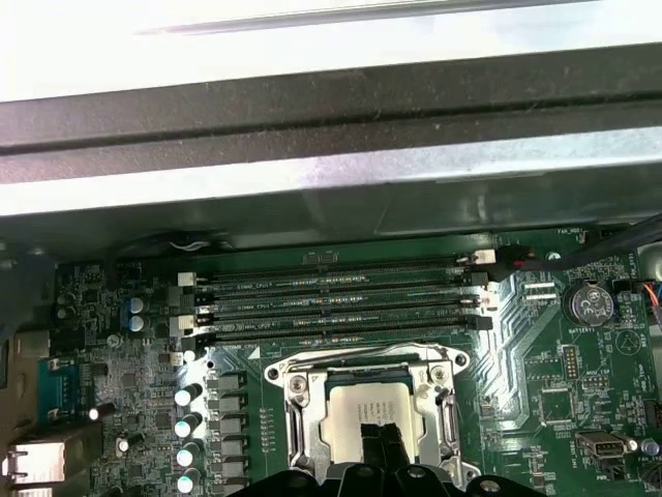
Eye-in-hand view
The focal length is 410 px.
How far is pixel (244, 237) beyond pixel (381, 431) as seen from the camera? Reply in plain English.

I'd say 6.4 cm.

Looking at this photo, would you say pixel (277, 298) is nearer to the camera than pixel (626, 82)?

nope

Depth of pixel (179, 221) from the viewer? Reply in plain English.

Looks like 15.2 cm.

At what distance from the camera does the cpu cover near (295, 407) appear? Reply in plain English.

Its depth is about 20.0 cm.

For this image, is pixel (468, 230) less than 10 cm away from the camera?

nope

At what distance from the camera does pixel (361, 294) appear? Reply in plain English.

I'd say 20.8 cm.

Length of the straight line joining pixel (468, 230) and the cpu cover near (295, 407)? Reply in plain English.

Estimated: 12.3 cm.

